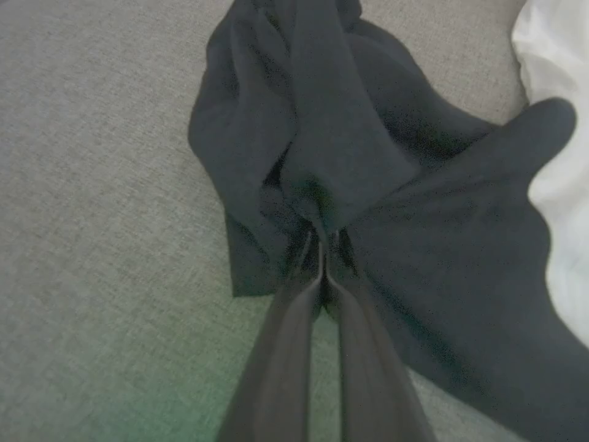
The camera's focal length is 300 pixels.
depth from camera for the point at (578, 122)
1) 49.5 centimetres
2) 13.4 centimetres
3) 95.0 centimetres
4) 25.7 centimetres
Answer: 2
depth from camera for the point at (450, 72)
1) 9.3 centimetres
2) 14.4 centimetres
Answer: 2
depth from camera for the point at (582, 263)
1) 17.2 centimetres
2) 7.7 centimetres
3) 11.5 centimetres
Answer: 3
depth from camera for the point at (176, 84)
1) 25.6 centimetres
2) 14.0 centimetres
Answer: 2
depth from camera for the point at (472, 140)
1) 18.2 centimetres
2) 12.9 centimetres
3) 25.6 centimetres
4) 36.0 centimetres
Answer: 2
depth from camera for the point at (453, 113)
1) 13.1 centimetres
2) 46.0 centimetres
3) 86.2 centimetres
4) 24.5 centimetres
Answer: 1
